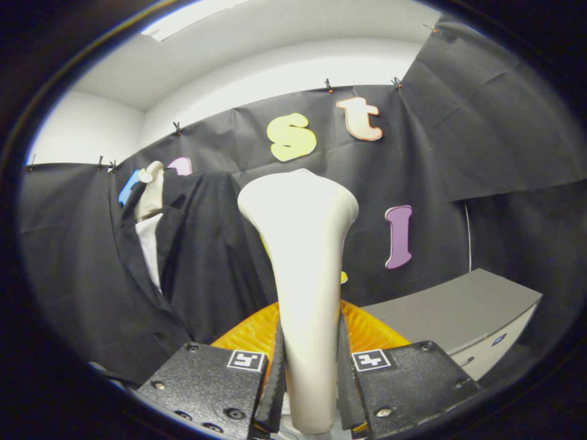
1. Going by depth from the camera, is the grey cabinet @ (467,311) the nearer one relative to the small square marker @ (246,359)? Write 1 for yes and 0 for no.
0
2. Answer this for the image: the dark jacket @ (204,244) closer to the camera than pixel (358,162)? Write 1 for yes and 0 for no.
1
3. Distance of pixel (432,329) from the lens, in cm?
It's about 28.5 centimetres away.
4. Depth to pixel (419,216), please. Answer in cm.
About 71.2 centimetres.
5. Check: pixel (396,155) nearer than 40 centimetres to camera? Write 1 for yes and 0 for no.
0
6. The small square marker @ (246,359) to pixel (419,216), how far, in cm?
Around 86.0 centimetres.
